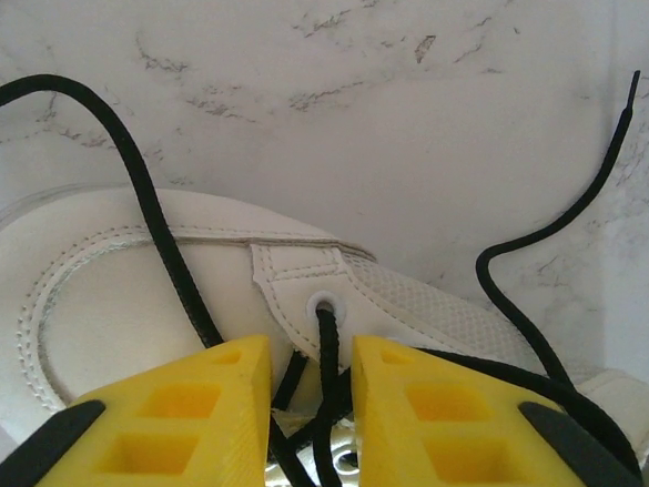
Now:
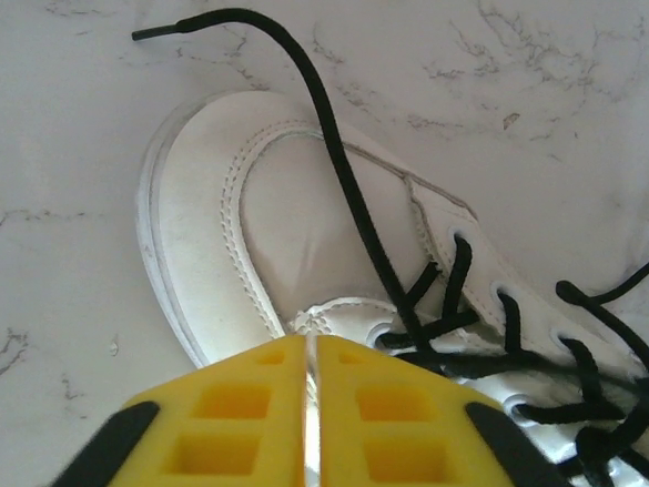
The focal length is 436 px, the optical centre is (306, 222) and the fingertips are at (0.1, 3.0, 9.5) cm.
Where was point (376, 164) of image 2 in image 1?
[209, 246]
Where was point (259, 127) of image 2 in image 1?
[48, 260]
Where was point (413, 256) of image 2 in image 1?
[275, 349]
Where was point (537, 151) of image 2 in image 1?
[467, 72]
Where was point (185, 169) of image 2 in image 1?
out of view
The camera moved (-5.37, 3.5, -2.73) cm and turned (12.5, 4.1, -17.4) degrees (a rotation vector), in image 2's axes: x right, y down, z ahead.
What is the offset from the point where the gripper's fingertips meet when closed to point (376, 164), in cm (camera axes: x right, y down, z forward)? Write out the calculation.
In image 1: (209, 246)
Lens distortion: small
Corrected for the turn = (209, 246) rotated by (-12.5, -4.1, 17.4) degrees = (155, 307)
Disparity in x = 155 - 376 = -221 px
Pixels from centre = 155 - 306 = -151 px
Depth = (focal length × move right - pixels from centre × move ahead) / disparity = (436 × (-5.37) - (-151) × (-2.73)) / (-221) = (-2341.32 - 412.23) / (-221) = -2753.55 / (-221) = 12.5 cm
Right of the camera = (x - centre x) × depth / focal length = (376 - 306) × 12.5 / 436 = 2.0 cm
Down from the camera = (y - centre y) × depth / focal length = (164 - 222) × 12.5 / 436 = -1.7 cm
Offset = (right, down, depth) - fingertips = (2.0, -1.7, 12.5) - (0.1, 3.0, 9.5) = (1.9, -4.7, 3.0) cm
Would closing now pinch that exact spot? no
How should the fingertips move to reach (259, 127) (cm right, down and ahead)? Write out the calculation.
In image 1: (48, 260)
Lens distortion: small
Corrected for the turn = (48, 260) rotated by (-12.5, -4.1, 17.4) degrees = (-17, 270)
Disparity in x = -17 - 259 = -276 px
Pixels from centre = -17 - 306 = -323 px
Depth = (focal length × move right - pixels from centre × move ahead) / disparity = (436 × (-5.37) - (-323) × (-2.73)) / (-276) = (-2341.32 - 881.79) / (-276) = -3223.11 / (-276) = 11.7 cm
Right of the camera = (x - centre x) × depth / focal length = (259 - 306) × 11.7 / 436 = -1.3 cm
Down from the camera = (y - centre y) × depth / focal length = (127 - 222) × 11.7 / 436 = -2.5 cm
Offset = (right, down, depth) - fingertips = (-1.3, -2.5, 11.7) - (0.1, 3.0, 9.5) = (-1.4, -5.5, 2.2) cm
Would closing now pinch that exact spot? no
